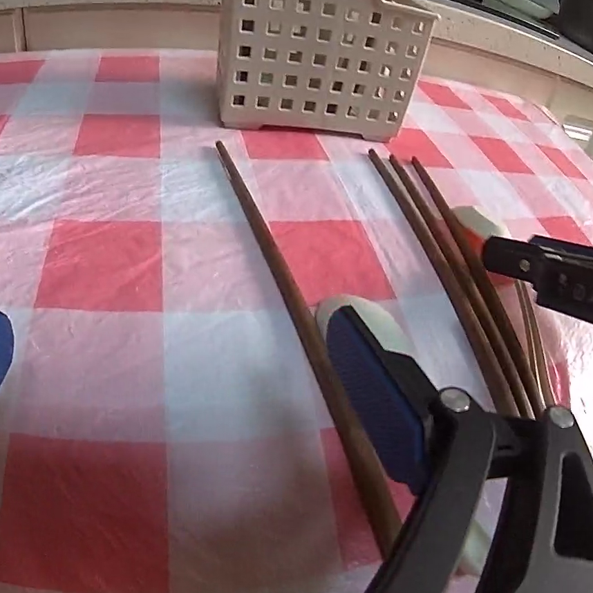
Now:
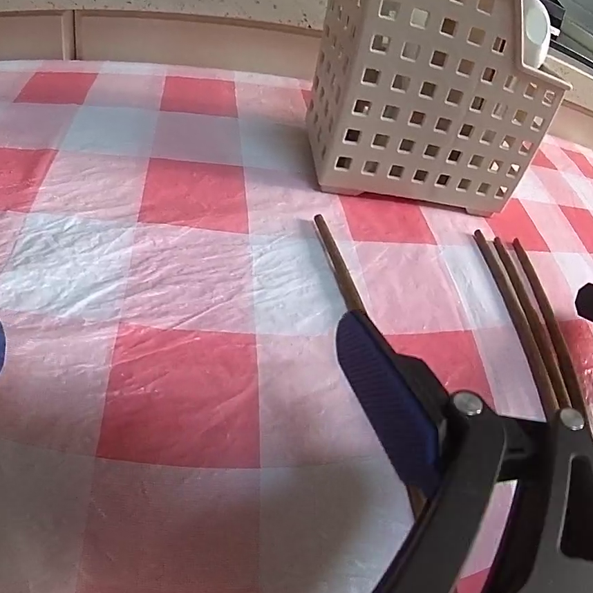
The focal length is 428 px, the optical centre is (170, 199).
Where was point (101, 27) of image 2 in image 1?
[46, 22]
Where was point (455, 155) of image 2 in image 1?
[337, 85]
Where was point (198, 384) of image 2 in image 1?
[114, 255]
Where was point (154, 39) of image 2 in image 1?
[90, 27]
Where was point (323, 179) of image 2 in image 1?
[224, 116]
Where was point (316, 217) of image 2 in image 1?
[217, 143]
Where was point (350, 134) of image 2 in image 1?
[239, 75]
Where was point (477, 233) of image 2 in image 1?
[371, 151]
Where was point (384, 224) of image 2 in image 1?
[280, 147]
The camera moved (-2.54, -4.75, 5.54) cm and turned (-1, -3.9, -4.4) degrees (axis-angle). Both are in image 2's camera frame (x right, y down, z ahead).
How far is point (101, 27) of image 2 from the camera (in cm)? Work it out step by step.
Match in image 1: (46, 22)
Lens distortion: too large to triangulate
Depth: about 34.3 cm
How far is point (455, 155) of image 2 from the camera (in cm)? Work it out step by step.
Match in image 1: (337, 85)
Lens distortion: too large to triangulate
Depth: about 20.9 cm
